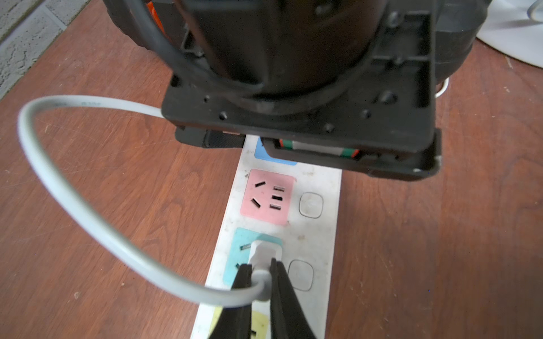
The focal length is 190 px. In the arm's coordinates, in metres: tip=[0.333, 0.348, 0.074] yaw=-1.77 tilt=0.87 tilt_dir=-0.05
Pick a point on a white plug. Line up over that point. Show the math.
White plug: at (261, 266)
Spot straight below the gripper: (265, 276)
Gap right in the image ≈ -0.001 m
Gap up in the image ≈ 0.004 m
Image right, in the arm's axes = (cos(yaw), sin(yaw)) = (cos(-1.77), sin(-1.77)) = (-0.198, -0.980)
Image up, in the arm's axes = (-sin(yaw), cos(yaw)) = (0.980, -0.198)
Move = gap right × image right + gap up × image up = -0.001 × (-0.198, -0.980) + 0.004 × (0.980, -0.198) = (0.004, 0.000) m
New position = tip + move = (0.333, 0.348) + (0.004, 0.000) = (0.337, 0.348) m
Length of the move = √(0.004² + 0.000²) = 0.004 m
Lined up already (within 0.02 m)? 0.004 < 0.02, so yes
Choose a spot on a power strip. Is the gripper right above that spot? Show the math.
Power strip: at (306, 238)
Spot straight below the gripper: (265, 276)
Gap right in the image ≈ 0.022 m
Gap up in the image ≈ 0.018 m
Image right, in the arm's axes = (cos(yaw), sin(yaw)) = (cos(-1.77), sin(-1.77)) = (-0.198, -0.980)
Image up, in the arm's axes = (-sin(yaw), cos(yaw)) = (0.980, -0.198)
Move = gap right × image right + gap up × image up = 0.022 × (-0.198, -0.980) + 0.018 × (0.980, -0.198) = (0.013, -0.025) m
New position = tip + move = (0.333, 0.348) + (0.013, -0.025) = (0.346, 0.323) m
Length of the move = √(0.013² + (-0.025)²) = 0.028 m
Lined up (within 0.02 m)? 0.028 ≥ 0.02, so no
